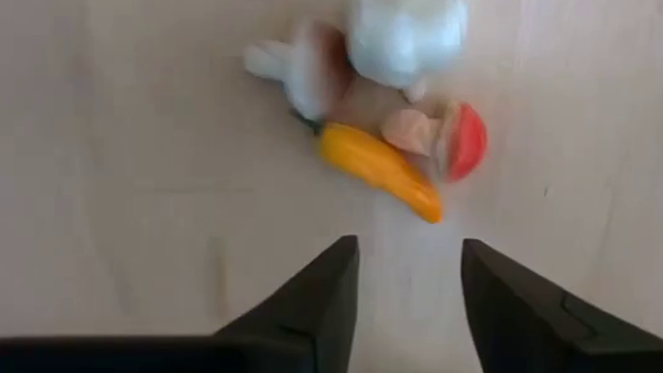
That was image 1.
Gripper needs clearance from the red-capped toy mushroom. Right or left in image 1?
left

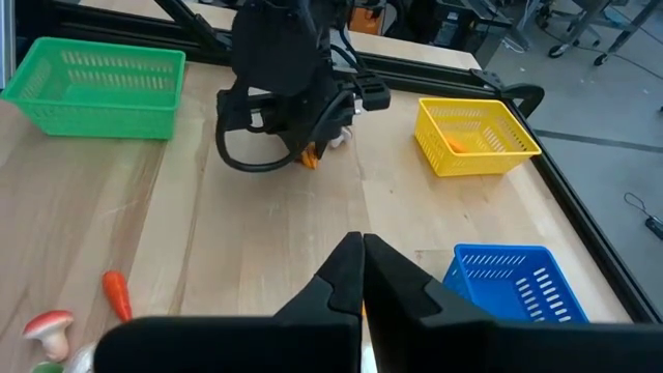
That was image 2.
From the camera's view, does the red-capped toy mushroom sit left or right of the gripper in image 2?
left

